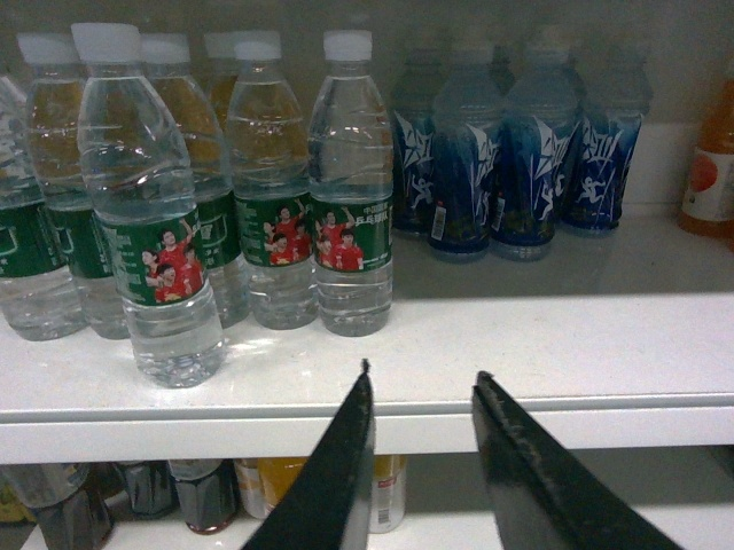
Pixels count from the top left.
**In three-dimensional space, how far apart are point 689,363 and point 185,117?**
41.4 centimetres

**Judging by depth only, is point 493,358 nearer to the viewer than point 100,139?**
nope

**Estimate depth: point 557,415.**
31.2 centimetres

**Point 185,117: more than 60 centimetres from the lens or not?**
nope

